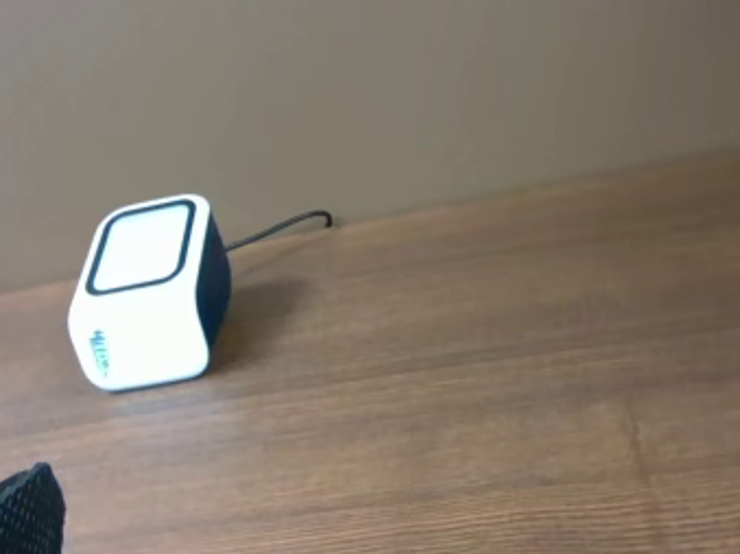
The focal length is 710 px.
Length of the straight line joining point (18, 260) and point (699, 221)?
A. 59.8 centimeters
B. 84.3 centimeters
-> A
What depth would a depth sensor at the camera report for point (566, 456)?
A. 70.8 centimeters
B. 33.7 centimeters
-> B
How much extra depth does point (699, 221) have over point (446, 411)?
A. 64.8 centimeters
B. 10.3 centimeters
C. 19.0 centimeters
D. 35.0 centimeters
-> B
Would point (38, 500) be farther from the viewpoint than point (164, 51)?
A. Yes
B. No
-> B
